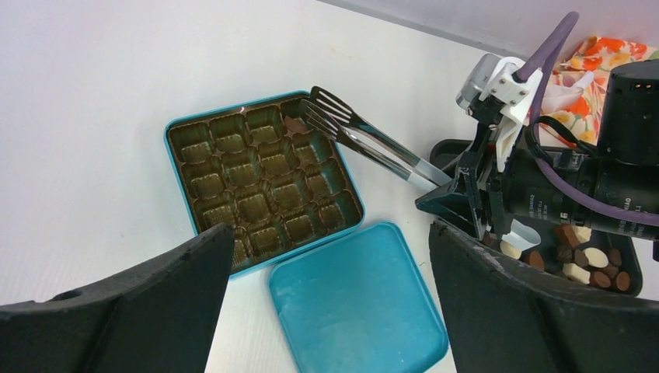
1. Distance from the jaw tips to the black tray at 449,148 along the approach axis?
28.3 cm.
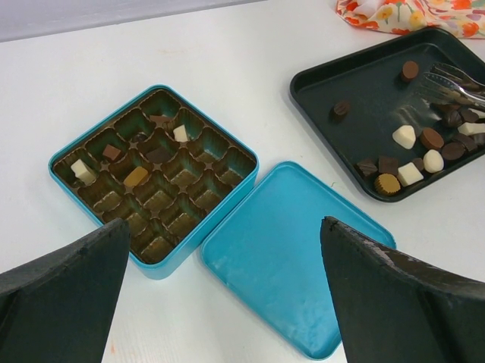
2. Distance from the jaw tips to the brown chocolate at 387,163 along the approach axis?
22.3 cm.
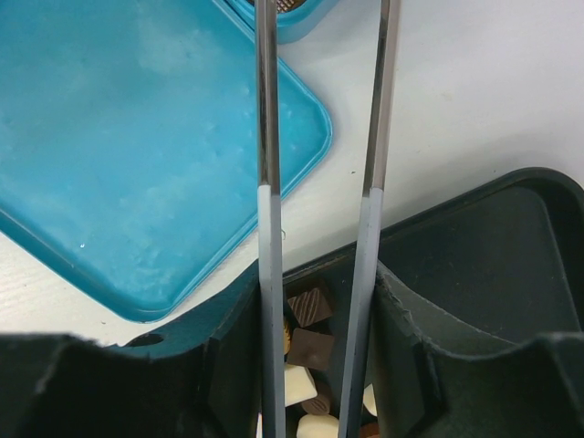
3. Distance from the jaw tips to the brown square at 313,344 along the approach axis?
1.7 cm.
